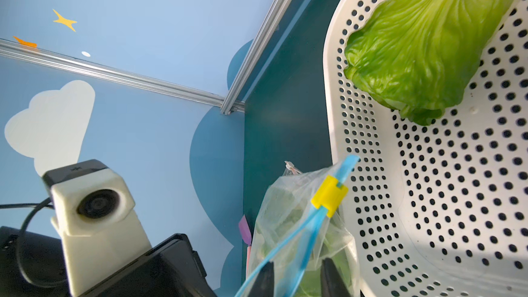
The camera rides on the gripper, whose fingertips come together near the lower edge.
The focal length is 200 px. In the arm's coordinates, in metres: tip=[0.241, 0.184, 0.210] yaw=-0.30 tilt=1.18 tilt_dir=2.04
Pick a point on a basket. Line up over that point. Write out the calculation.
Basket: at (461, 208)
Spot straight below the gripper: (477, 248)
Error right in the picture ≈ -0.007 m
Error up in the picture ≈ 0.034 m
Picture right, in the arm's axes = (cos(yaw), sin(yaw)) = (cos(-0.30), sin(-0.30)) = (0.955, -0.296)
Picture up, in the arm's axes = (-sin(yaw), cos(yaw)) = (0.296, 0.955)
Move = error right × picture right + error up × picture up = -0.007 × (0.955, -0.296) + 0.034 × (0.296, 0.955) = (0.003, 0.035) m
Target = tip + move = (0.241, 0.184) + (0.003, 0.035) = (0.244, 0.219) m
Length of the move = √(0.003² + 0.035²) = 0.035 m
Lined up to begin with (within 0.02 m)? 0.035 ≥ 0.02, so no
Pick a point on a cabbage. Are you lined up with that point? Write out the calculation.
Cabbage: at (412, 54)
Spot straight below the gripper: (477, 248)
Error right in the picture ≈ 0.016 m, ignoring height (the point only appears left of the landing spot because of the viewpoint)
Error up in the picture ≈ 0.146 m
Picture right, in the arm's axes = (cos(yaw), sin(yaw)) = (cos(-0.30), sin(-0.30)) = (0.955, -0.296)
Picture up, in the arm's axes = (-sin(yaw), cos(yaw)) = (0.296, 0.955)
Move = error right × picture right + error up × picture up = 0.016 × (0.955, -0.296) + 0.146 × (0.296, 0.955) = (0.058, 0.135) m
Target = tip + move = (0.241, 0.184) + (0.058, 0.135) = (0.299, 0.319) m
Length of the move = √(0.058² + 0.135²) = 0.147 m
Lined up (within 0.02 m)? 0.147 ≥ 0.02, so no
